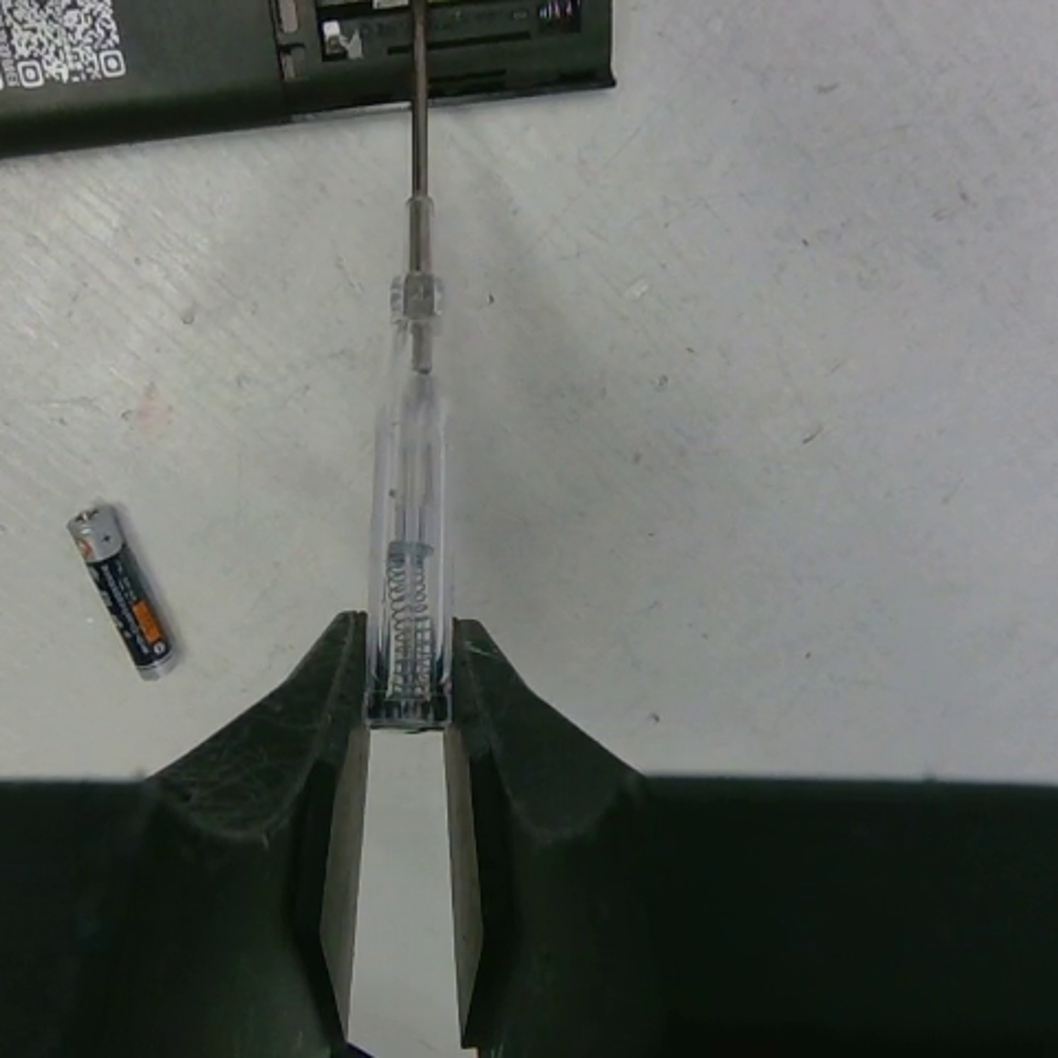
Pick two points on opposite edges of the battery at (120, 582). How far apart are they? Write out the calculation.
True span ~ 4.3 cm
Edges: (86, 510), (163, 673)
Span in pixels = sqrt((163 - 86)**2 + (673 - 510)**2) = 180 px
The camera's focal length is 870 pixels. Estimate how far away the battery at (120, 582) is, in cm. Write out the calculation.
Depth = focal length * true span / span in pixels = 870 * 4.3 / 180 = 20.8 cm
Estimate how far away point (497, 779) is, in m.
0.08
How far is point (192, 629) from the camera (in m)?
0.21
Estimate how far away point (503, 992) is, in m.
0.07
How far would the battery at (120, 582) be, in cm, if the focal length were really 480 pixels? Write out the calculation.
Depth = focal length * true span / span in pixels = 480 * 4.3 / 180 = 11.5 cm
